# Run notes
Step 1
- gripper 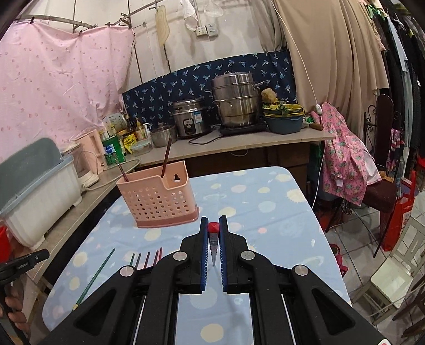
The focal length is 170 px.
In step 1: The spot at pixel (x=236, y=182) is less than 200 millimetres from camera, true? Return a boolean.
False
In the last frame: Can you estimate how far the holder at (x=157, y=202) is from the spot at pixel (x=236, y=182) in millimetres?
Around 268 millimetres.
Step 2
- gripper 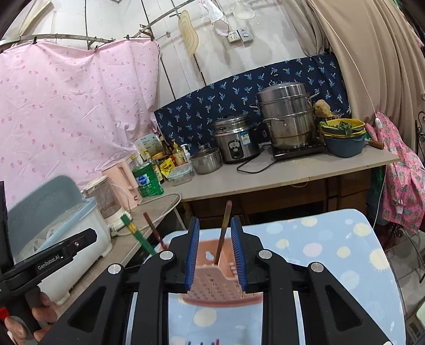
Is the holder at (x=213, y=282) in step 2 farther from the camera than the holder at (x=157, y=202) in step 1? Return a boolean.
False
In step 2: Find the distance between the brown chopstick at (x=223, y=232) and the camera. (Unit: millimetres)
Around 266 millimetres.
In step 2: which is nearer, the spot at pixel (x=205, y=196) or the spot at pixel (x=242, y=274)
The spot at pixel (x=242, y=274).
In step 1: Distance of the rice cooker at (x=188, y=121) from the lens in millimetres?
Around 1077 millimetres.
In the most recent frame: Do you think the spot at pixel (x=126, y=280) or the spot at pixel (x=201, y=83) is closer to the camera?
The spot at pixel (x=126, y=280).
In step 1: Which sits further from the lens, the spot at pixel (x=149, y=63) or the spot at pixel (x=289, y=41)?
The spot at pixel (x=149, y=63).
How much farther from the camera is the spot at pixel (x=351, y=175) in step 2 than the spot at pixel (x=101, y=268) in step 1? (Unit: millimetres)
299 millimetres.
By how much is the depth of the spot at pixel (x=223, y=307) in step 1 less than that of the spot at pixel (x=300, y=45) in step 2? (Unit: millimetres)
665 millimetres.
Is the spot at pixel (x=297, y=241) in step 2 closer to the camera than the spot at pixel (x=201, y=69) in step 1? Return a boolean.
True
